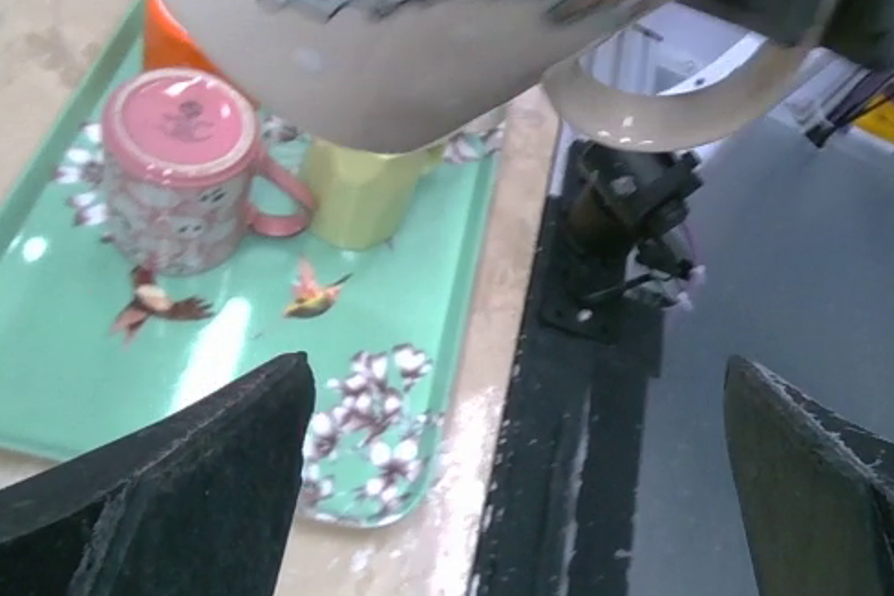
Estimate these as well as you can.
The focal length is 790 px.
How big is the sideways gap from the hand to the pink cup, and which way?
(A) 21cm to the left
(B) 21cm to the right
A
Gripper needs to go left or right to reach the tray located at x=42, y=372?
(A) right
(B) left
B
